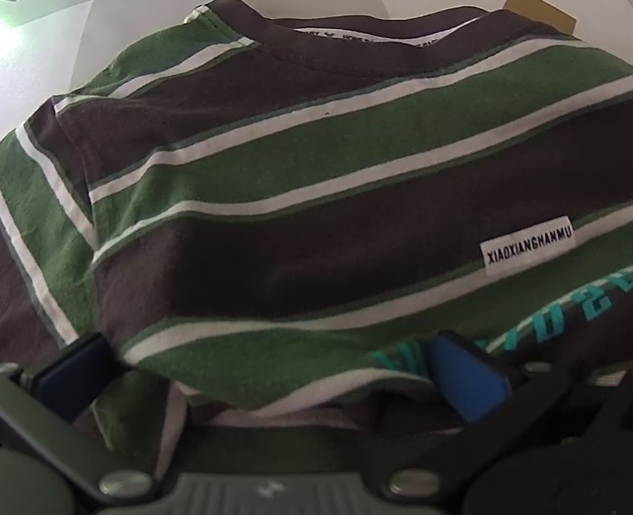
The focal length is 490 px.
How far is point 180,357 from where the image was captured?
0.397ft

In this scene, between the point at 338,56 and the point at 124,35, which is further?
the point at 124,35

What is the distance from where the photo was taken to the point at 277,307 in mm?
149

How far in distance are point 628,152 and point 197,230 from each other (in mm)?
159

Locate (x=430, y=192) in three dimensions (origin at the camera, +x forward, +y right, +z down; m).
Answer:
(0.166, 0.040, -0.022)

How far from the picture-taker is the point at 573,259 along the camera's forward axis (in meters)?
0.148

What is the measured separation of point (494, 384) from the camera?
101mm

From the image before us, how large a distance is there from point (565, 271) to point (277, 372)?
3.86 inches

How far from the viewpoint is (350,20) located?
0.693 ft

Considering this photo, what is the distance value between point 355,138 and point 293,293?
65 mm

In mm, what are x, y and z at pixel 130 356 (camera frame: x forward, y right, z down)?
(124, -49, 27)

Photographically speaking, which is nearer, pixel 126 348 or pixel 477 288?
pixel 126 348

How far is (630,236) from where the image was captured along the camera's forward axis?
144 millimetres

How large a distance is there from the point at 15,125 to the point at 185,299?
0.161m

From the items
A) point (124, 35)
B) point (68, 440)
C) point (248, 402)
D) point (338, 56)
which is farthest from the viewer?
point (124, 35)

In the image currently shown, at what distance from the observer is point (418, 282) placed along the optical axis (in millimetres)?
155

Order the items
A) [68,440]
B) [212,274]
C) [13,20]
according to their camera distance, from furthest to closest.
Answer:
[13,20], [212,274], [68,440]

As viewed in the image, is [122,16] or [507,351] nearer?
[507,351]

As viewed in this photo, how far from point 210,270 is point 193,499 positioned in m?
0.096

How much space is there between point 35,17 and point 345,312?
294mm

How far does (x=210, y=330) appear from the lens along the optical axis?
0.127m

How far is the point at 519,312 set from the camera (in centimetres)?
14.6

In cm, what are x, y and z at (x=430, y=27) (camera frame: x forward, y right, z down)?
(20.3, 5.4, -10.4)
